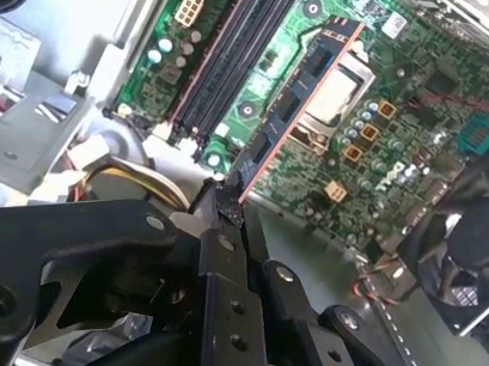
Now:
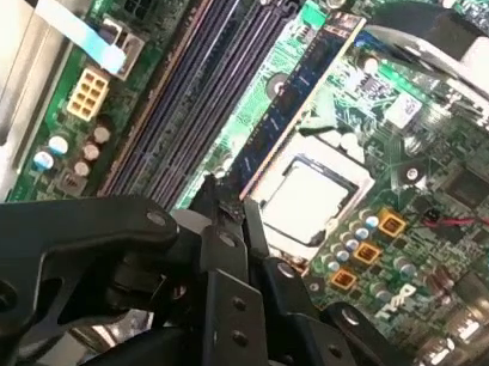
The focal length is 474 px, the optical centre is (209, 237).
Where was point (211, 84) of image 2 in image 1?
[267, 4]
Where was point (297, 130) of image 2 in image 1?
[322, 40]
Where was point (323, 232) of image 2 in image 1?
[339, 116]
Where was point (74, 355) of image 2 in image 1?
hidden
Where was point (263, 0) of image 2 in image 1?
out of view
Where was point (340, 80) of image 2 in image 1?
[352, 3]
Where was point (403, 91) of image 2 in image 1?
[394, 11]
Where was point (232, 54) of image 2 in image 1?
out of view
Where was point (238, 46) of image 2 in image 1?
out of view
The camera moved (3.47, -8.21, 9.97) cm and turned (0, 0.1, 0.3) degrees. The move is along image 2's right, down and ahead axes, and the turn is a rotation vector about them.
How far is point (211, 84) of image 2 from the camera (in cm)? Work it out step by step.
Same point in image 1: (267, 4)
Lens distortion: small
Corrected for the turn = (267, 4) rotated by (0, -0.1, -0.3) degrees = (265, 4)
Shift in y = 4 - 84 = -80 px
Pixels from centre = 4 - 237 = -233 px
Depth = (focal length · move down - pixels from centre · move ahead) / shift = (474 · (-8.21) - (-233) · 9.97) / (-80) = (-3891.54 - (-2323.01)) / (-80) = -1568.53 / (-80) = 19.6 cm
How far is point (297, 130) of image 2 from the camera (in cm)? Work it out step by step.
Same point in image 1: (322, 40)
Lens distortion: small
Corrected for the turn = (322, 40) rotated by (0, -0.1, -0.3) degrees = (320, 39)
Shift in y = 39 - 130 = -91 px
Pixels from centre = 39 - 237 = -198 px
Depth = (focal length · move down - pixels from centre · move ahead) / shift = (474 · (-8.21) - (-198) · 9.97) / (-91) = (-3891.54 - (-1974.06)) / (-91) = -1917.48 / (-91) = 21.1 cm
